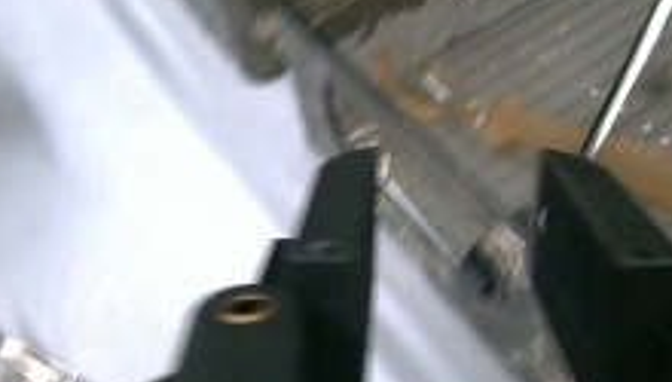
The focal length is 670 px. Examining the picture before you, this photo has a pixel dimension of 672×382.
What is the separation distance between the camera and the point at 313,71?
210 millimetres

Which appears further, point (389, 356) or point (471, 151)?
point (471, 151)

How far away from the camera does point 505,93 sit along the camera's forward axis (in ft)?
0.886

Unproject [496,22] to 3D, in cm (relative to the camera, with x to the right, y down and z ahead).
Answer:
(7.4, -7.7, 29.5)

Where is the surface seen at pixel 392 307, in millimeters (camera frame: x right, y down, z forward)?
(19, 38, 223)

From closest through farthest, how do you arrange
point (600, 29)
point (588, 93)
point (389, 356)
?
point (389, 356) < point (588, 93) < point (600, 29)

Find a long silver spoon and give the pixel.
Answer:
(649, 41)

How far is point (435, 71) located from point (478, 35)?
0.031m

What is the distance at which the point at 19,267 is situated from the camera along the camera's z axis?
25.4cm

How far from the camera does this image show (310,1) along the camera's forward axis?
0.225 m

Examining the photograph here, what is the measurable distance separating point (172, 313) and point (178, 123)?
88 mm

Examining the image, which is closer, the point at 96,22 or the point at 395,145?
the point at 395,145

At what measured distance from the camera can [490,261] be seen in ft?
0.552

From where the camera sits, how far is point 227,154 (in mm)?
272

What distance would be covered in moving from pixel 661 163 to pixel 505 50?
0.278 feet

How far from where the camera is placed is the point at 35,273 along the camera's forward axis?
0.824 feet

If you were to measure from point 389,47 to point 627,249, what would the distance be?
20.4 cm

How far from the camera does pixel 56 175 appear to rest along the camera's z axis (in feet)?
0.911
